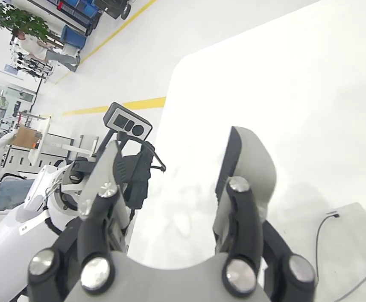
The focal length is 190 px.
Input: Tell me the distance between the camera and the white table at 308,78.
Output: Around 28.8 centimeters.
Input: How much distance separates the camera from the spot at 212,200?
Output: Roughly 35.0 centimeters from the viewpoint.
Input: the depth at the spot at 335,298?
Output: 22.4 centimeters, roughly.
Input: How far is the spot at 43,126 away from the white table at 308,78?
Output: About 284.4 centimeters, straight-line.
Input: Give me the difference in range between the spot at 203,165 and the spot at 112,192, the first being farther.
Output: The spot at 203,165 is 29.3 centimeters farther back.
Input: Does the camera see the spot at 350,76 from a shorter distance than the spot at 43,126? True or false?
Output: true
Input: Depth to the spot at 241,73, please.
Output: That's 37.2 centimeters.
